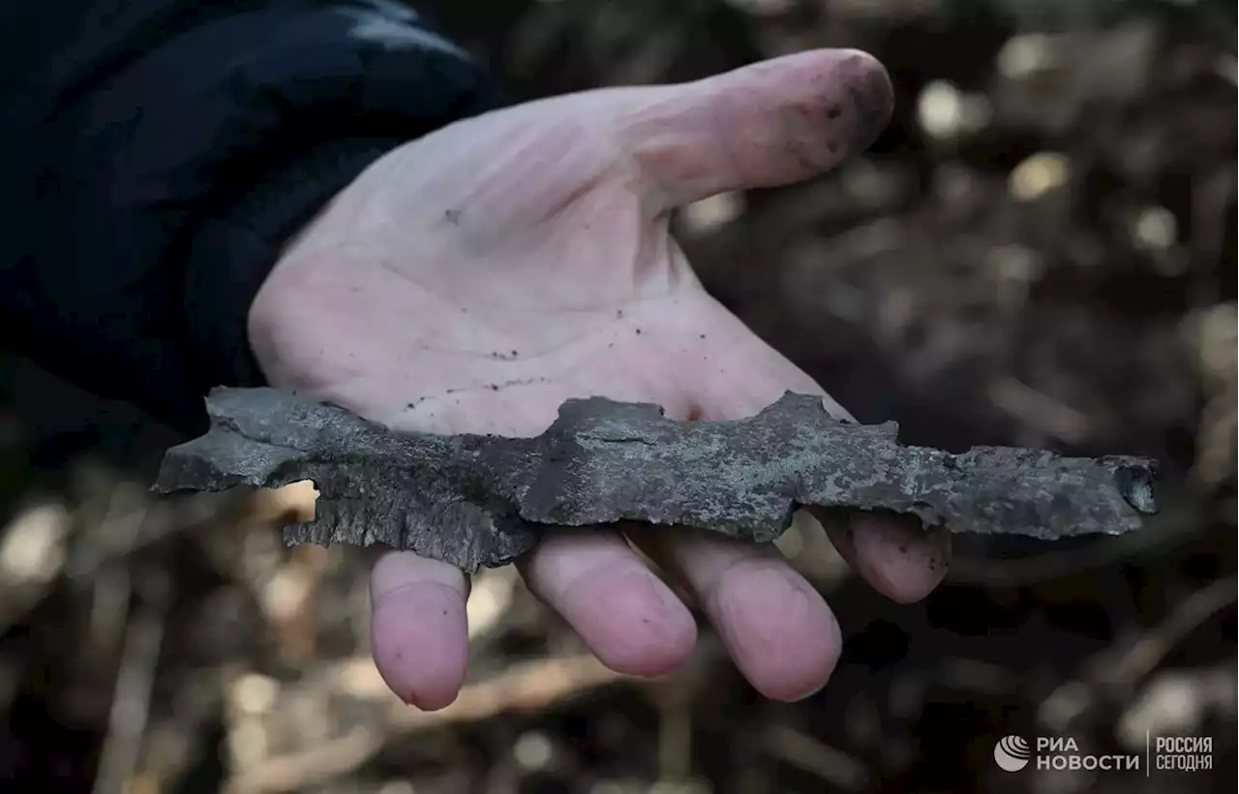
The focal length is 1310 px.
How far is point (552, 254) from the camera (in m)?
0.290
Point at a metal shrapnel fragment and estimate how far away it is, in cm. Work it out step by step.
Position in the image: (638, 477)
Edges: (163, 470), (1151, 485)
Span in pixels = √((1151 - 163)² + (485 - 470)²) = 988 px
Physical span ≈ 18.0 cm
Depth = focal length × physical span / span in pixels = 1310 × 18.0 / 988 = 23.9 cm
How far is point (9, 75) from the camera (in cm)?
28.5
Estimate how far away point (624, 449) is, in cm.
24.3
